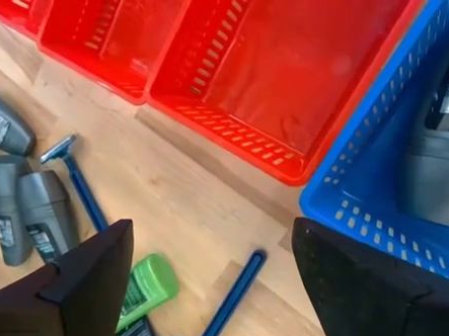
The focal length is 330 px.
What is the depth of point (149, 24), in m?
0.27
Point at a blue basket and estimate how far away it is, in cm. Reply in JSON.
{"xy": [349, 192], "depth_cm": 20.7}
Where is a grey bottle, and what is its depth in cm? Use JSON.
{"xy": [45, 202], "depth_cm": 28.4}
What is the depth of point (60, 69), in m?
0.32
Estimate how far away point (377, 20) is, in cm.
19.8
